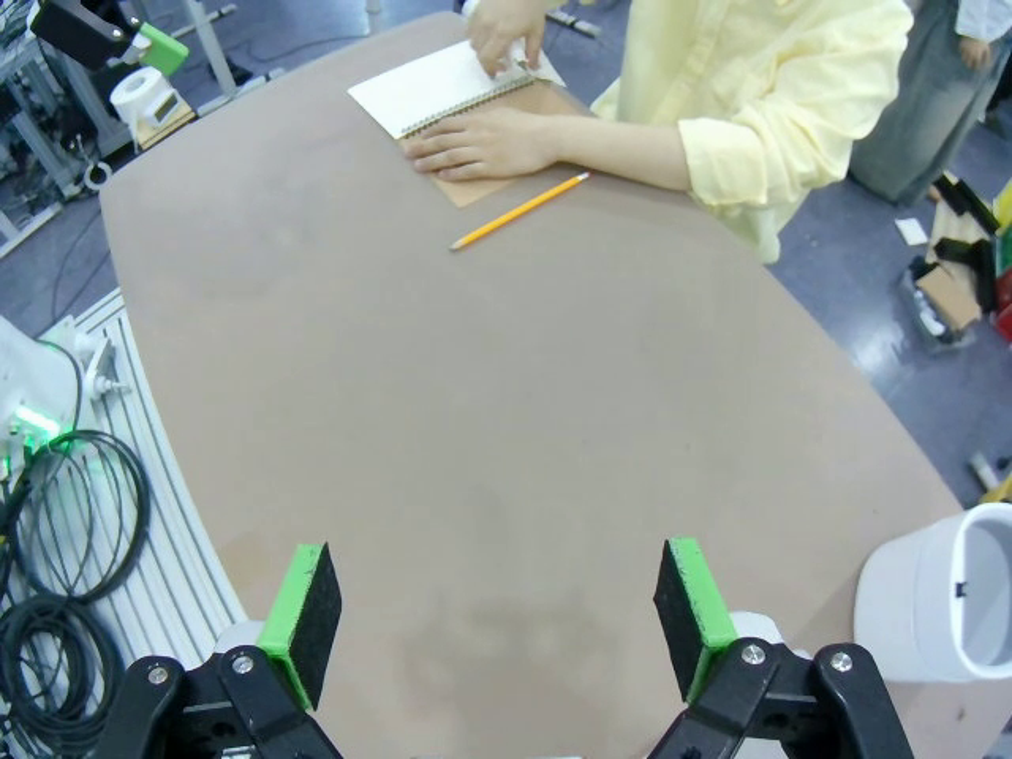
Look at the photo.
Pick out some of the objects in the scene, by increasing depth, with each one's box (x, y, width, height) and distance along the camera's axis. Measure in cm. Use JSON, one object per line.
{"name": "white cylindrical container", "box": [854, 504, 158, 178], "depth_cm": 30.6}
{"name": "spiral notebook", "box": [348, 41, 234, 166], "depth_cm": 66.4}
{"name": "cardboard box", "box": [917, 266, 65, 66], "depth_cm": 145.9}

